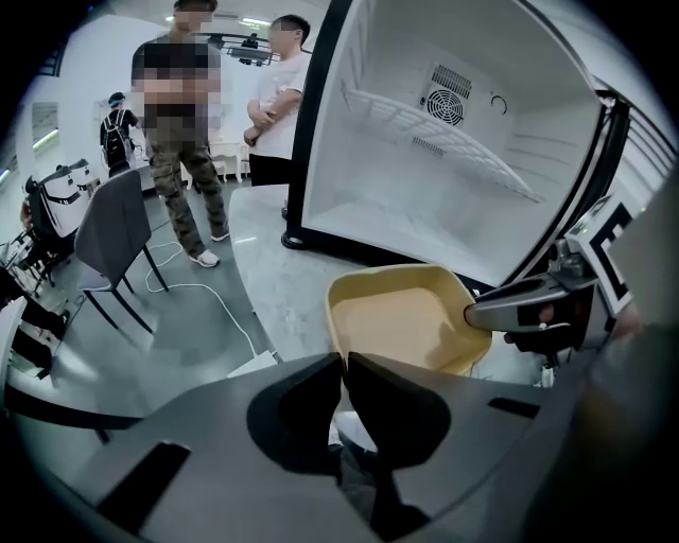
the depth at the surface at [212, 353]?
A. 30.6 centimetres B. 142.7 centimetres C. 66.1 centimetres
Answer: C. 66.1 centimetres
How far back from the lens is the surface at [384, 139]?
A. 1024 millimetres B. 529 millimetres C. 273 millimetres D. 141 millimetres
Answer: C. 273 millimetres
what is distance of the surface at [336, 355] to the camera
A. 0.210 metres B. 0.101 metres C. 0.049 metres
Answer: B. 0.101 metres
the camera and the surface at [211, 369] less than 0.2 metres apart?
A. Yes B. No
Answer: B. No
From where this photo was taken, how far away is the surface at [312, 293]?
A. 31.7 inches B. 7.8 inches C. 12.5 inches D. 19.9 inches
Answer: B. 7.8 inches
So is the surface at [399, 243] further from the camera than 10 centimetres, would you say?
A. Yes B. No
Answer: A. Yes
